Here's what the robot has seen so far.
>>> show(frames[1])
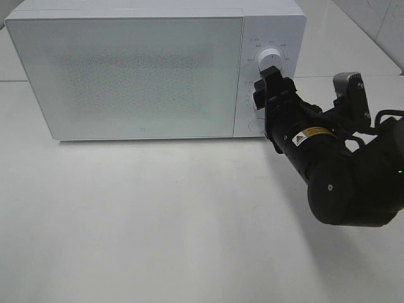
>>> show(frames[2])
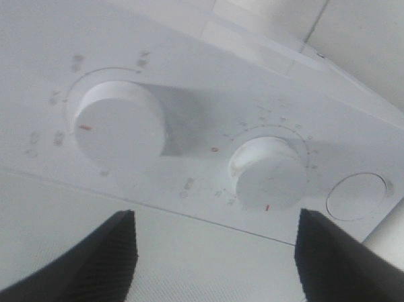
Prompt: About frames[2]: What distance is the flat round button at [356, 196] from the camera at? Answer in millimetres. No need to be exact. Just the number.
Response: 189

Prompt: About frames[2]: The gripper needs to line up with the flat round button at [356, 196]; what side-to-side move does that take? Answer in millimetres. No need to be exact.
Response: 80 right

